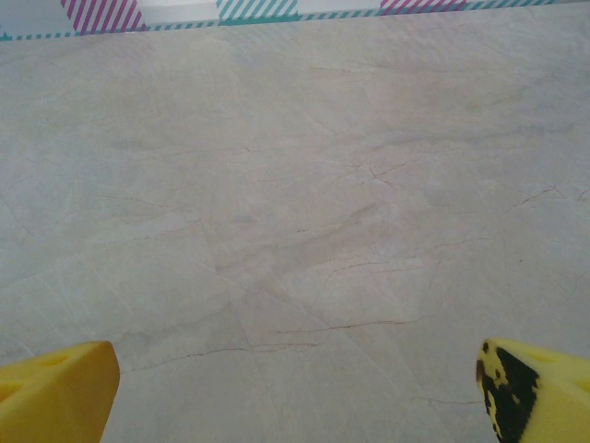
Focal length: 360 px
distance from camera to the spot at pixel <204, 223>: 0.210 metres
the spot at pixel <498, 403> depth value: 0.085 metres
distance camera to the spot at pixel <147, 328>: 0.173 metres
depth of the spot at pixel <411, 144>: 0.236 metres
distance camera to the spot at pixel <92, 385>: 0.084 metres
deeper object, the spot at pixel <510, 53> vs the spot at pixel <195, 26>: the spot at pixel <195, 26>
